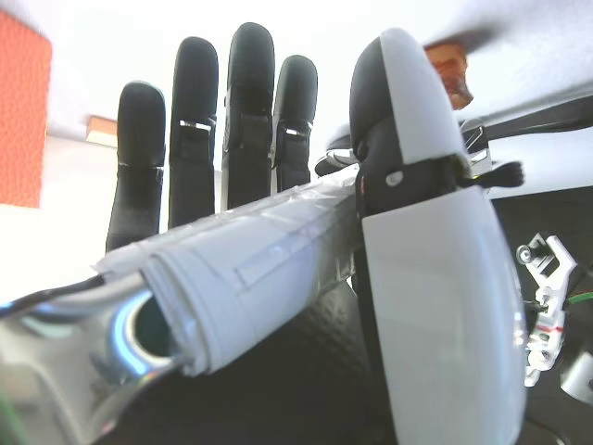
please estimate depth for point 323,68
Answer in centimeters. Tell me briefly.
Seen from the camera, point 323,68 lies at a depth of 20.0 centimeters.
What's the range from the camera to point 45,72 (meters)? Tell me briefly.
The distance from the camera to point 45,72 is 0.162 meters.
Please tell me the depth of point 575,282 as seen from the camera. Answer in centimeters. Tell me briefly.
The range from the camera to point 575,282 is 30.8 centimeters.
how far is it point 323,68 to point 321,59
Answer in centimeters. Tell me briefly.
A straight line from point 323,68 to point 321,59 would be 1.0 centimeters long.
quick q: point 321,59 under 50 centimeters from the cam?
Yes.
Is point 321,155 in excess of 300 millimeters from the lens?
Yes.
